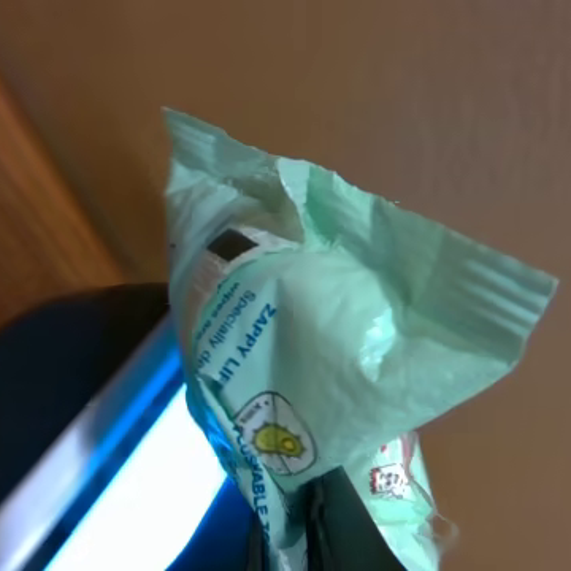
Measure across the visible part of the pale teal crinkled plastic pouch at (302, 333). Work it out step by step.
Physical size ≈ 5.1 cm
Edges: (239, 484), (363, 192)
Size in the image = √((363 − 239)² + (484 − 192)²) = 317 px
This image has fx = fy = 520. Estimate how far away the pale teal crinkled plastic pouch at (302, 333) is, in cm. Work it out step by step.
Depth = focal length × physical size / size in the image = 520 × 5.1 / 317 = 8.4 cm
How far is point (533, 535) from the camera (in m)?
0.298
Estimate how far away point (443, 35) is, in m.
0.141
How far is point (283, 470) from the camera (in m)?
0.075
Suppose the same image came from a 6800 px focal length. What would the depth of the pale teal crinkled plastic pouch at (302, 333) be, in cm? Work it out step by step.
Depth = focal length × physical size / size in the image = 6800 × 5.1 / 317 = 109.4 cm
